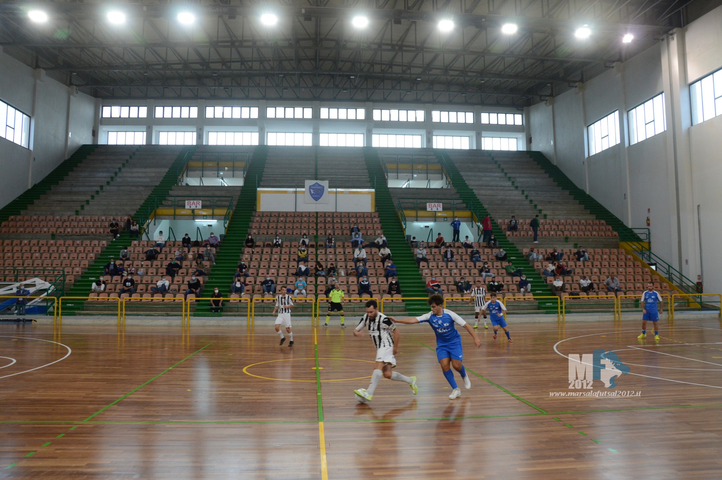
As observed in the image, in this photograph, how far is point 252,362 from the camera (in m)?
10.9

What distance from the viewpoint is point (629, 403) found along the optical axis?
727 cm

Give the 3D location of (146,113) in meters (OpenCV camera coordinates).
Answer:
(-18.96, -11.16, 40.50)

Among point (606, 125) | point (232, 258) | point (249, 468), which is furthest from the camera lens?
point (606, 125)

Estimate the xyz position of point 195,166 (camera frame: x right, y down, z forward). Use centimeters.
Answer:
(-1293, -574, 3575)

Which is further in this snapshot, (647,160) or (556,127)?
(556,127)

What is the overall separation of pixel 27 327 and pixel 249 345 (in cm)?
1016

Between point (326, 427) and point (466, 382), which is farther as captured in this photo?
point (466, 382)

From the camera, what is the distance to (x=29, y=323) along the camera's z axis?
18.5m

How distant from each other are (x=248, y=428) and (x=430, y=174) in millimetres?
32059

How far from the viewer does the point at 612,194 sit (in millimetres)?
30938

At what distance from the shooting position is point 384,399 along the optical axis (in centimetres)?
769

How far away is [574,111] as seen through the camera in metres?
34.9

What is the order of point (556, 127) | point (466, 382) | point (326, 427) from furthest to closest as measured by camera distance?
1. point (556, 127)
2. point (466, 382)
3. point (326, 427)

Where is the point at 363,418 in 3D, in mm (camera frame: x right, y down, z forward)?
(31, 2561, 6555)

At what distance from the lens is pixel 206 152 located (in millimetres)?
37125

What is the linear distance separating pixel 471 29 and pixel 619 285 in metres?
19.1

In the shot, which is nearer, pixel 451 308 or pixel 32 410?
pixel 32 410

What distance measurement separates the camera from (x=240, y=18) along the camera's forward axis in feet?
97.2

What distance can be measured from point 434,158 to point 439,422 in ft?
108

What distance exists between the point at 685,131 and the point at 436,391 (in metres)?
23.9

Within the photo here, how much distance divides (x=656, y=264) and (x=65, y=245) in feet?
107

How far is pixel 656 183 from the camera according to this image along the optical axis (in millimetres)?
26531
